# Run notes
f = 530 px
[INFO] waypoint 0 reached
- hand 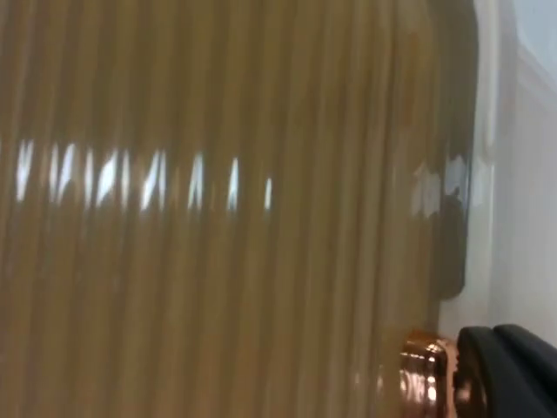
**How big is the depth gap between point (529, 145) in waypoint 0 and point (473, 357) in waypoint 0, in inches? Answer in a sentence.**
Depth-wise, point (529, 145) in waypoint 0 exceeds point (473, 357) in waypoint 0 by 5.4 in.

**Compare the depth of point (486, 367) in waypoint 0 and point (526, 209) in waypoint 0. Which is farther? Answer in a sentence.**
Of point (486, 367) in waypoint 0 and point (526, 209) in waypoint 0, the one farther from the camera is point (526, 209) in waypoint 0.

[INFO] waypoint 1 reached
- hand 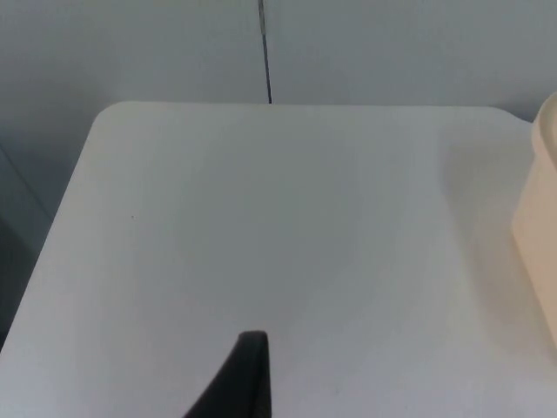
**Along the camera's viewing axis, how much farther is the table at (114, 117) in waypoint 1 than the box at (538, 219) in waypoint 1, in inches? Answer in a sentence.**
The camera's distance to the table at (114, 117) in waypoint 1 is greater than its distance to the box at (538, 219) in waypoint 1 by 8.1 in.

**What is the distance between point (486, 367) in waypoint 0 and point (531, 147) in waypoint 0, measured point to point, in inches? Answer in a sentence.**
Between point (486, 367) in waypoint 0 and point (531, 147) in waypoint 0, the distance is 6.8 in.

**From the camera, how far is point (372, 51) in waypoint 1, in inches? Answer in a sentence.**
The distance from the camera to point (372, 51) in waypoint 1 is 23.4 in.

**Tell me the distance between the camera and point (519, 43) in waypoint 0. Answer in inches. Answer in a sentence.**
The distance between the lens and point (519, 43) in waypoint 0 is 10.6 in.

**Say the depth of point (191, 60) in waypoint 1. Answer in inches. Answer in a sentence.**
Point (191, 60) in waypoint 1 appears at a camera distance of 24.4 in.

